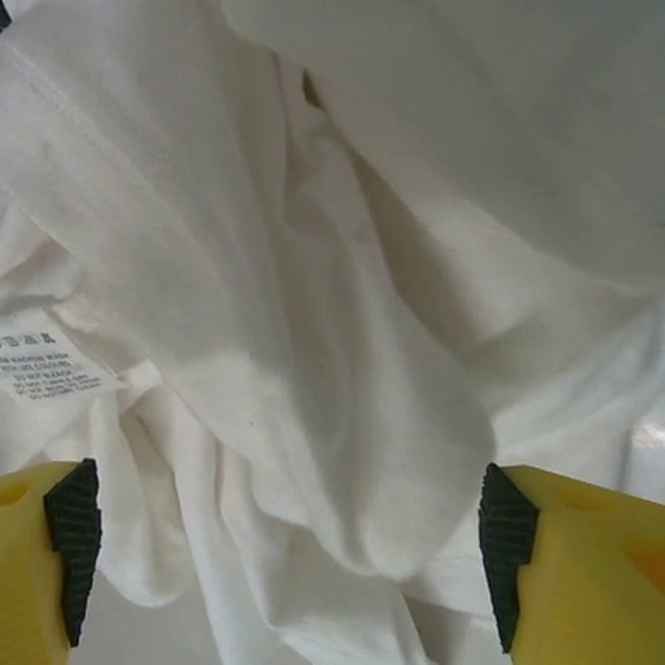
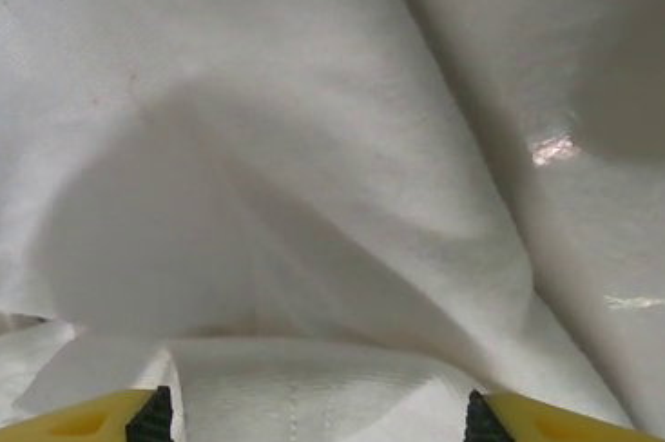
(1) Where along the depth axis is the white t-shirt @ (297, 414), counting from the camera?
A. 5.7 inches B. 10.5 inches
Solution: A
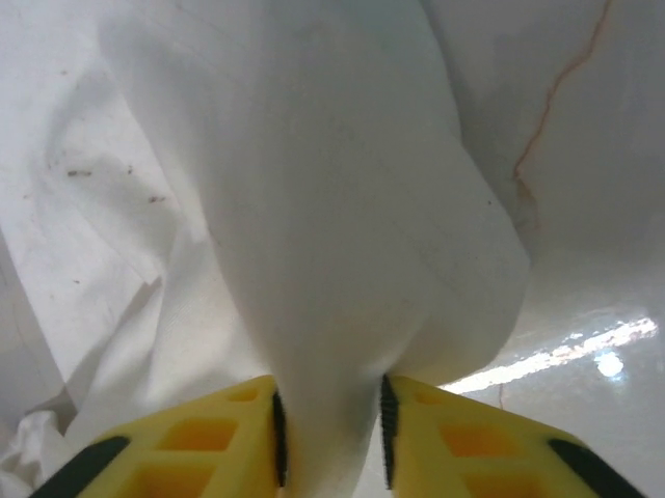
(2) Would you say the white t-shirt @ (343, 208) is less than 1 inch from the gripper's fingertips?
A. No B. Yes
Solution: A
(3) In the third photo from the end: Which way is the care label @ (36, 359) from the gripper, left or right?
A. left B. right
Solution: A
